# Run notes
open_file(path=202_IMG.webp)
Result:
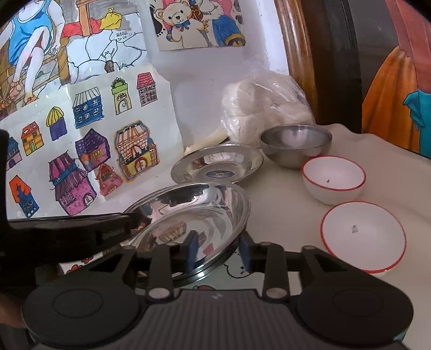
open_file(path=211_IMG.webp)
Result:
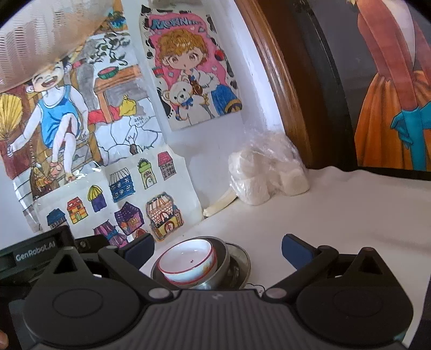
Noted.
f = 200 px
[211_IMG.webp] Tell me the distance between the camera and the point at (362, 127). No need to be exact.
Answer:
0.57 meters.
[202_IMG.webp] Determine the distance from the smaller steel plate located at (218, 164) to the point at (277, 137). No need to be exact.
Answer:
0.12 meters.
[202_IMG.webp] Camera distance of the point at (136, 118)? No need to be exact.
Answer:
0.33 meters.
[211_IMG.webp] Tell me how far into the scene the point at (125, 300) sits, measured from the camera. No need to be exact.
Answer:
0.05 meters.
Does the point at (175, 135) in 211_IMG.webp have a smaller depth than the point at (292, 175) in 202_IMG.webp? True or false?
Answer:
False.
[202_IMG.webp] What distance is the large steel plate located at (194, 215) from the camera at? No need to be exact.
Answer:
0.21 meters.
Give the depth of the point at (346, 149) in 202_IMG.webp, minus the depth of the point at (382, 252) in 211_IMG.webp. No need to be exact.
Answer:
0.13 meters.
